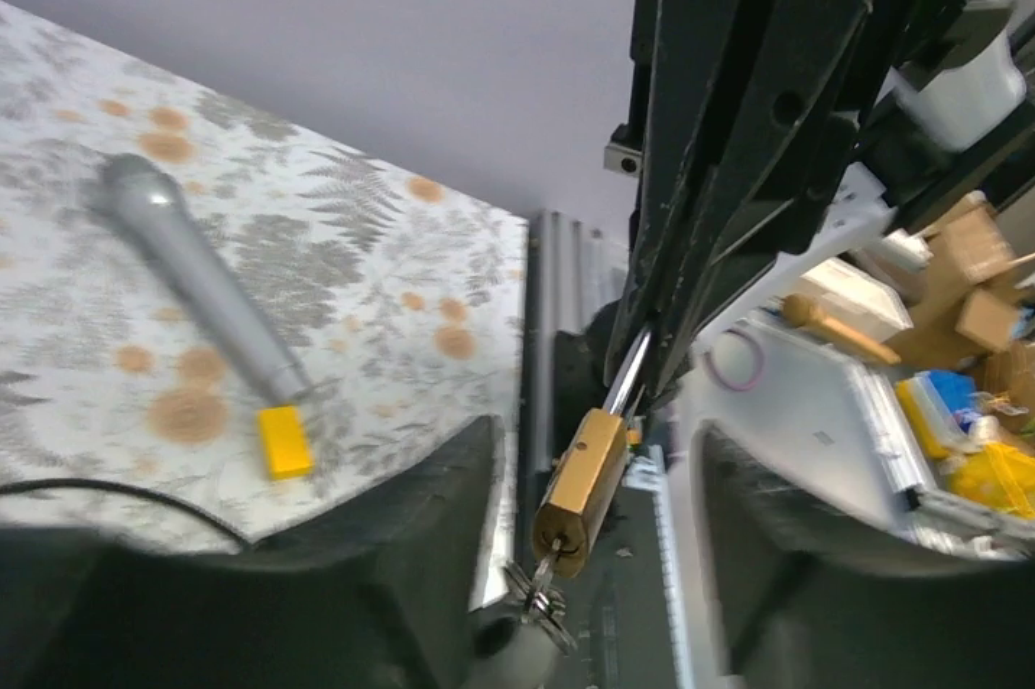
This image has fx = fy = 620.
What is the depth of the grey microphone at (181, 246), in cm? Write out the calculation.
Physical span ≈ 22.9 cm
Edges: (107, 161), (306, 390)
Apparent span = √((306 - 107)² + (390 - 161)²) = 303 px
Depth = focal length · physical span / apparent span = 620 · 22.9 / 303 = 46.9 cm
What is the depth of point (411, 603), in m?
0.085
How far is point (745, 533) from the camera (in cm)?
10.1
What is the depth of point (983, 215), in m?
3.182
